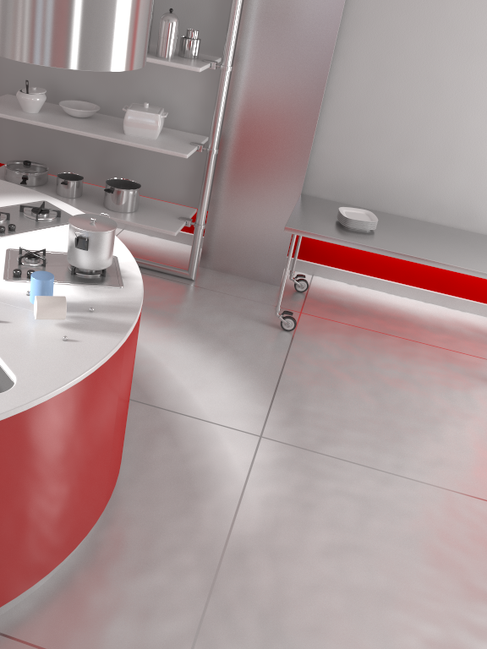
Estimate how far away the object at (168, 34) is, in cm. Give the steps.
Edges: (171, 7), (166, 59)
Real size ≈ 30.6 cm
Size in the image = √((171 - 166)² + (59 - 7)²) = 52 px
Focal length ≈ 750 px
Distance = focal length · real size / size in the image = 750 · 30.6 / 52 = 441.3 cm
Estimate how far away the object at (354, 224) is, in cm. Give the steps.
Edges: (337, 219), (375, 227)
Real size ≈ 24.2 cm
Size in the image = √((375 - 337)² + (227 - 219)²) = 39 px
Distance = focal length · real size / size in the image = 750 · 24.2 / 39 = 465.4 cm
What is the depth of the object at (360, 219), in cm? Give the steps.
Edges: (337, 215), (378, 220)
Real size ≈ 25.1 cm
Size in the image = √((378 - 337)² + (220 - 215)²) = 41 px
Distance = focal length · real size / size in the image = 750 · 25.1 / 41 = 459.1 cm
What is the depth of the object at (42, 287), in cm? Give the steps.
Edges: (33, 272), (33, 304)
Real size ≈ 11.4 cm
Size in the image = 304 - 272 = 32 px
Distance = focal length · real size / size in the image = 750 · 11.4 / 32 = 267.2 cm
